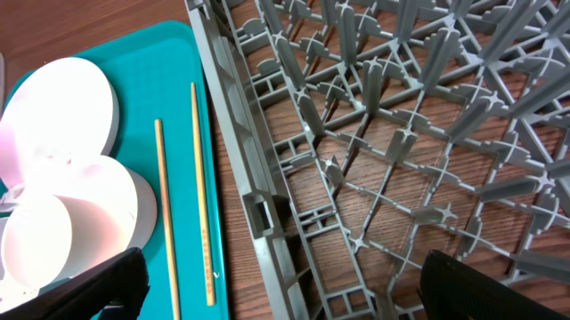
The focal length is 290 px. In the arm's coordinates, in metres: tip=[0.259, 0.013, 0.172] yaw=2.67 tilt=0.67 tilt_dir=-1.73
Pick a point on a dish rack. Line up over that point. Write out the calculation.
Dish rack: pixel (402, 133)
Where the gripper would land: (328, 235)
Error right in the image ≈ 0.054 m
Error up in the image ≈ 0.067 m
Image right, in the arm's axes = (cos(yaw), sin(yaw)) = (cos(2.67), sin(2.67)) = (-0.891, 0.454)
Image up, in the arm's axes = (-sin(yaw), cos(yaw)) = (-0.454, -0.891)
Move = error right · image right + error up · image up = 0.054 · (-0.891, 0.454) + 0.067 · (-0.454, -0.891) = (-0.079, -0.035) m
Goal = tip + move = (0.259, 0.013) + (-0.079, -0.035) = (0.180, -0.022) m
Distance to move = √((-0.079)² + (-0.035)²) = 0.086 m
Lined up to begin with (within 0.02 m)? 0.086 ≥ 0.02, so no
